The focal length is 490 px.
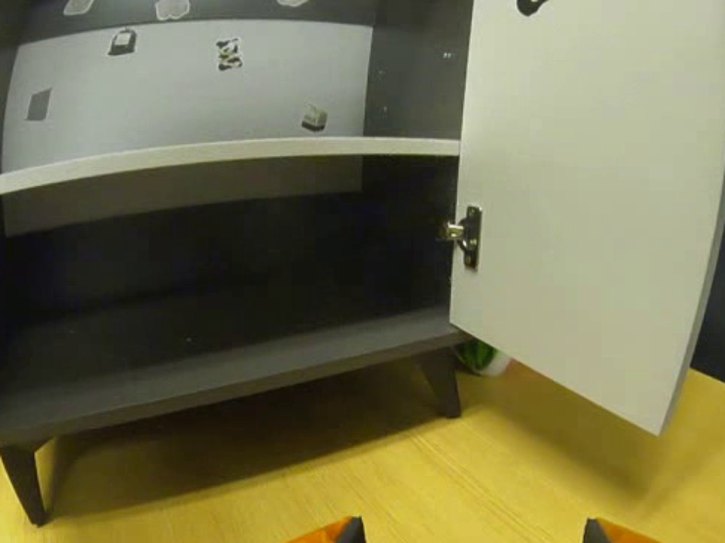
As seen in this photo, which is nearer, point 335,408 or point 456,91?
point 456,91

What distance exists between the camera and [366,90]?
24.31 inches

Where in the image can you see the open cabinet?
(200, 171)

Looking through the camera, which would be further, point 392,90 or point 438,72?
point 392,90

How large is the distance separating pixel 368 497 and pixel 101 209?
0.453 meters

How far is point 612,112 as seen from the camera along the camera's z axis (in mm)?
253

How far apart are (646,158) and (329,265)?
1.393 feet

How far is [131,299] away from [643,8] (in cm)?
57.3

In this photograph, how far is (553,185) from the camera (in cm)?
30.6

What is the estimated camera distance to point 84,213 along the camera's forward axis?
0.486m

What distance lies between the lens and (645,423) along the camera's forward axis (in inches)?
9.87

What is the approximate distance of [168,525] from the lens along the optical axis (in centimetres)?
34.5

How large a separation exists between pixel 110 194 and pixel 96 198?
20 mm

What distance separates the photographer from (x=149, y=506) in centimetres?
36.6

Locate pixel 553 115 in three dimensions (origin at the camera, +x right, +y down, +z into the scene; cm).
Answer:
(12.6, -12.9, 29.9)

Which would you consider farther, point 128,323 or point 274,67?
point 274,67

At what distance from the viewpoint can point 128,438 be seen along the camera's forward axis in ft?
1.527

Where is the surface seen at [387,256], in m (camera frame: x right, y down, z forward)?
(0.029, -0.020, 0.563)
